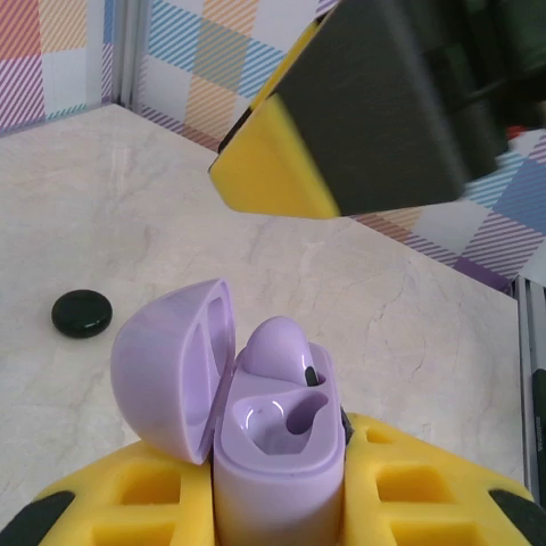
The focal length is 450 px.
Output the position of the lid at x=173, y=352 relative to the camera: x, y, z in cm, axes x right, y down, z forward.
(-1.4, 1.1, 6.2)

Determine the vector, in cm, from the camera's origin to the seated earbud, with components along x right, y down, z forward.
(0.0, 1.4, 8.2)

